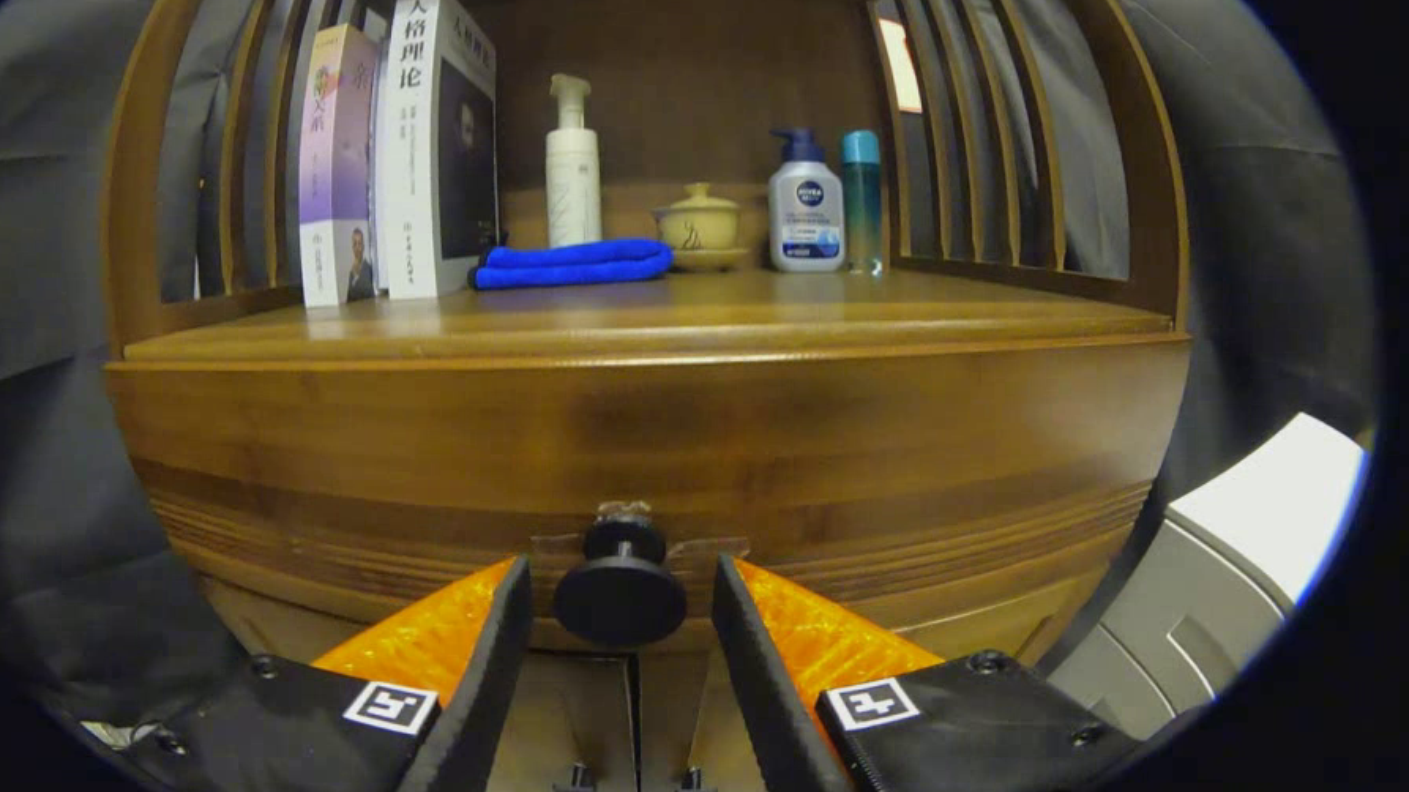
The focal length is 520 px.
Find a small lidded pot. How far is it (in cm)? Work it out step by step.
Position in the image: (698, 226)
Endpoints: (657, 235), (741, 221)
Size in pixels = √((741 − 657)² + (235 − 221)²) = 85 px
True size ≈ 7.0 cm
Depth = focal length × true size ÷ size in pixels = 520 × 7.0 ÷ 85 = 42.8 cm
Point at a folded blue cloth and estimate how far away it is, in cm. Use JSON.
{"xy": [575, 264], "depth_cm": 34.2}
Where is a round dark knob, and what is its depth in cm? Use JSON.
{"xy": [619, 590], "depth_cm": 13.1}
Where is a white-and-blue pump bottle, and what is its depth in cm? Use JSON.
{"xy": [805, 207], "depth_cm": 38.2}
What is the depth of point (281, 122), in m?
0.28
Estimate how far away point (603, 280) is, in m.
0.34
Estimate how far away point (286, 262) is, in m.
0.32
